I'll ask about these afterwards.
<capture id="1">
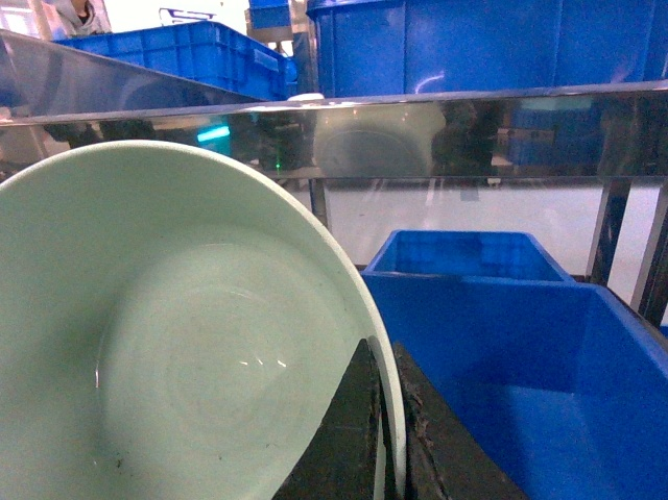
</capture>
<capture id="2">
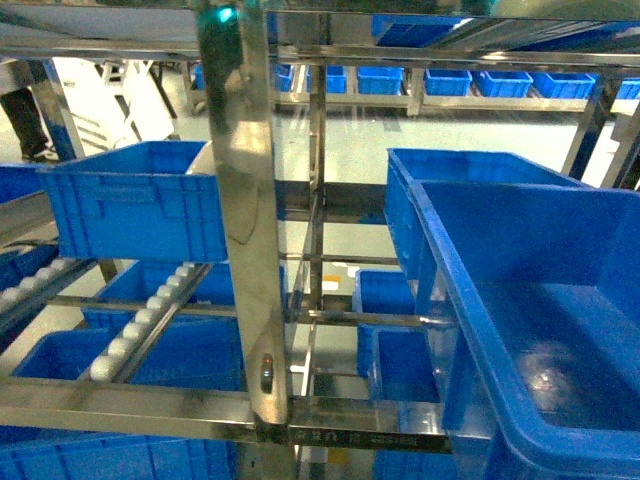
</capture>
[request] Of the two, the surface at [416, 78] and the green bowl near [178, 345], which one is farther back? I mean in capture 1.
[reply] The surface at [416, 78]
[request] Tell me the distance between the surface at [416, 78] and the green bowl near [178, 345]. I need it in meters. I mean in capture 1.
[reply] About 0.555 meters
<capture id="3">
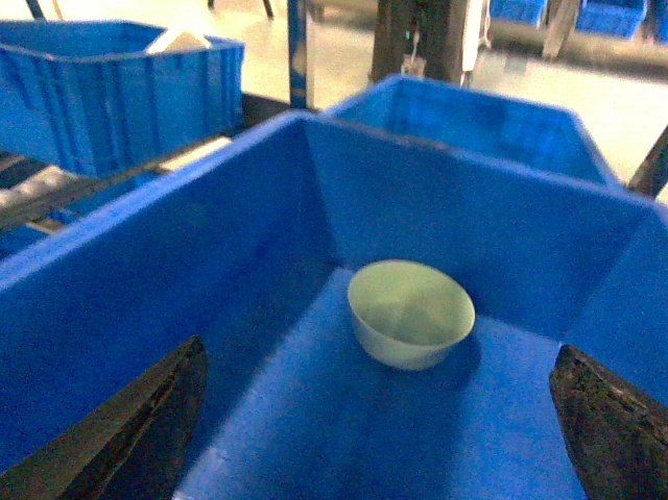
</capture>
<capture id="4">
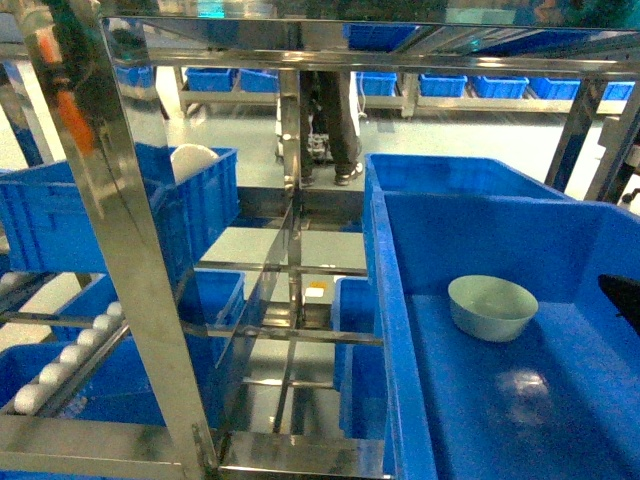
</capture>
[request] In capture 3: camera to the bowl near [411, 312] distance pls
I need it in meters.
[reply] About 0.445 meters
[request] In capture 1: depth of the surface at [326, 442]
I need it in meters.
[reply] About 0.067 meters
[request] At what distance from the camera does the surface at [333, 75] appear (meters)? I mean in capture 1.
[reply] About 0.605 meters
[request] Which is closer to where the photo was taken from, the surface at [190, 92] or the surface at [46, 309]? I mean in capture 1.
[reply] The surface at [46, 309]
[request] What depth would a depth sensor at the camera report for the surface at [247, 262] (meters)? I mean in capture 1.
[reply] About 0.118 meters
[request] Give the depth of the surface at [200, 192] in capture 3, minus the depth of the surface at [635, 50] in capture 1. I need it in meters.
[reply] -0.200 meters
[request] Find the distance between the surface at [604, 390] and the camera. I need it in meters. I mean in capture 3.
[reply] About 0.080 meters
